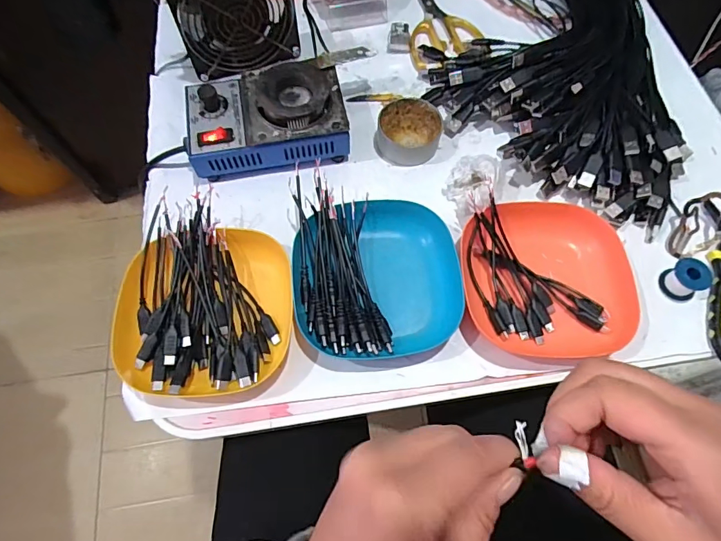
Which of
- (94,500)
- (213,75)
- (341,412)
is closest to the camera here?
(341,412)

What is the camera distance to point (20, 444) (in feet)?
2.796

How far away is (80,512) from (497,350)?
802mm

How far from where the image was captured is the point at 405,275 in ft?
1.310

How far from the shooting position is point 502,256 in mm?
393

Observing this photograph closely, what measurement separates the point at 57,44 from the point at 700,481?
86.2 cm

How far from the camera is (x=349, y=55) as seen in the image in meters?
0.470

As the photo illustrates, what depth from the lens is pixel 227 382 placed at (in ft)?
1.154

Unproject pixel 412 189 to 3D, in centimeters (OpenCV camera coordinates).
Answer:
(5.1, -7.9, 44.3)

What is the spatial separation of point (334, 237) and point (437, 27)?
313 mm

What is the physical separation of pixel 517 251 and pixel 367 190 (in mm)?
152

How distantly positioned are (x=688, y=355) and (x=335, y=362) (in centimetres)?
29.4

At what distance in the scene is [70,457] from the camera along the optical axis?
81.7 cm

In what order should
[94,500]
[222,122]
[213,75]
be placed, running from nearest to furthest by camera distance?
[222,122] < [213,75] < [94,500]

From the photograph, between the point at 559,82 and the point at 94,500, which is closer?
the point at 559,82

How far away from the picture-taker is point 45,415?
0.865 meters

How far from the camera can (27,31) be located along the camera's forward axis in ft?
2.122

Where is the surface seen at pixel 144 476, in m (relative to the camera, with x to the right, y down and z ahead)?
(-0.397, 0.378, 0.830)

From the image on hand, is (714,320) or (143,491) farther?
(143,491)

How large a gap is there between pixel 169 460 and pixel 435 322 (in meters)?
0.714

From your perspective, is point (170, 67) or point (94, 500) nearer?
point (170, 67)

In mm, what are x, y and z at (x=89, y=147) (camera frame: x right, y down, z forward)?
(-524, -237, 874)

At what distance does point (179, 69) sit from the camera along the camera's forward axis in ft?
1.663
